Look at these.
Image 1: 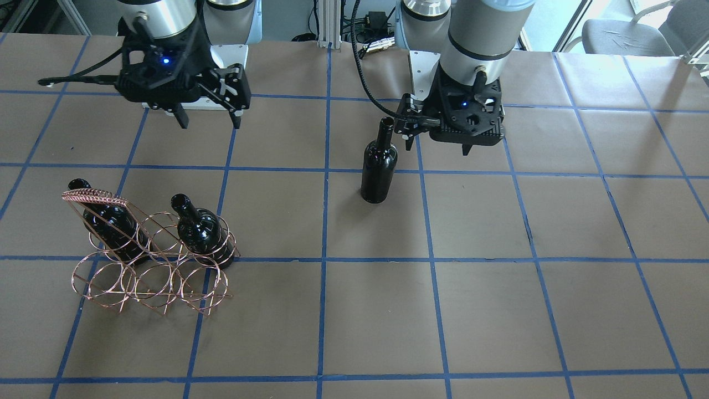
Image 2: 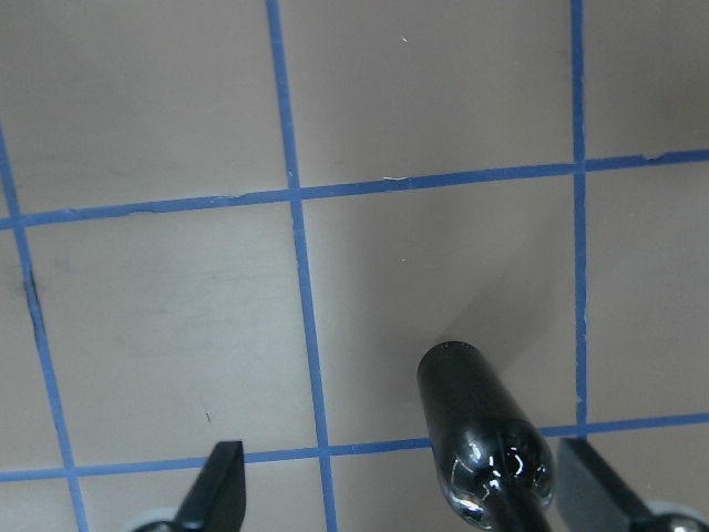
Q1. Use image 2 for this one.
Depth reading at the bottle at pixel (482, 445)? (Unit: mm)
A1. 305 millimeters

